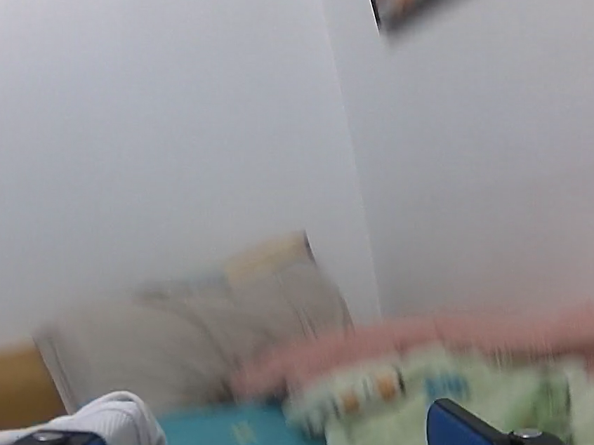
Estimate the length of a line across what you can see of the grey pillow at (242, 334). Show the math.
True size ≈ 68.3 cm
Edge pixels: (50, 374), (347, 313)
Apparent size = √((347 - 50)² + (374 - 313)²) = 303 px
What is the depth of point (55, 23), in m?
1.130
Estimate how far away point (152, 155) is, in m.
1.231
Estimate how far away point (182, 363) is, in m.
1.039
